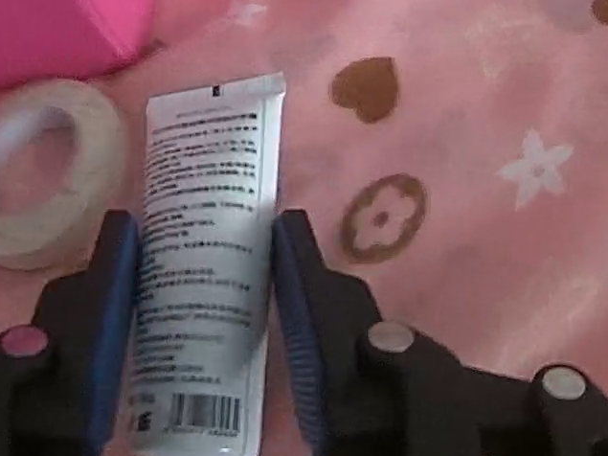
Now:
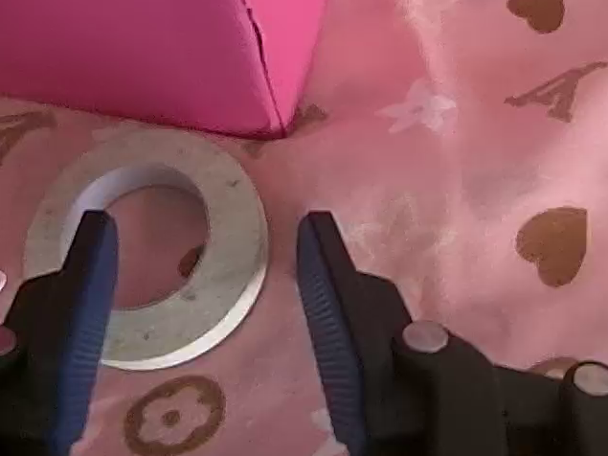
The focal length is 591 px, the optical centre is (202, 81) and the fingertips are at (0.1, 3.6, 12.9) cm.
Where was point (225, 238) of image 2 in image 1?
[90, 143]
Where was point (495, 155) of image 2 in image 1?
[293, 31]
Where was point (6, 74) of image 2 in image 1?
out of view
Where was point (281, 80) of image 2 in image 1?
[118, 23]
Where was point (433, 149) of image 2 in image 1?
[243, 41]
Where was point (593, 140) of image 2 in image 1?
[386, 2]
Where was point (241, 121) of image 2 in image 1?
[95, 61]
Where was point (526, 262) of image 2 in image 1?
[342, 109]
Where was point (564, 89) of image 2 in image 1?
out of view
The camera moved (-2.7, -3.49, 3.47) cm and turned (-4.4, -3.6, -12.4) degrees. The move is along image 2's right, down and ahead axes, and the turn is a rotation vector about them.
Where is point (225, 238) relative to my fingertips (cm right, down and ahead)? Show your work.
Match in image 1: (90, 143)
Lens distortion: small
Without the rotation = (90, 143) rotated by (4.4, 3.6, 12.4) degrees = (122, 76)
Parallax in y = 76 - 238 = -162 px
Pixels from centre = 76 - 81 = -5 px
Depth = (focal length * move down - pixels from centre * move ahead) / parallax = (591 * (-3.49) - (-5) * 3.47) / (-162) = (-2062.59 - (-17.35)) / (-162) = -2045.24 / (-162) = 12.6 cm
Right of the camera = (x - centre x) * depth / focal length = (225 - 202) * 12.6 / 591 = 0.5 cm
Down from the camera = (y - centre y) * depth / focal length = (238 - 81) * 12.6 / 591 = 3.3 cm
From the fingertips = (right, down, depth) - fingertips = (0.5, 3.3, 12.6) - (0.1, 3.6, 12.9) = (0.4, -0.3, -0.3) cm
Would closing now pinch that exact spot? yes
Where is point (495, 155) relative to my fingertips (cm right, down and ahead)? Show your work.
Match in image 1: (293, 31)
Lens distortion: too large to triangulate
Estimated depth: about 12.1 cm
Right of the camera: about 6.6 cm
Down from the camera: about 1.7 cm
From the fingertips = (right, down, depth) - fingertips = (6.6, 1.7, 12.1) - (0.1, 3.6, 12.9) = (6.5, -1.9, -0.8) cm
Would closing now pinch that exact spot? no
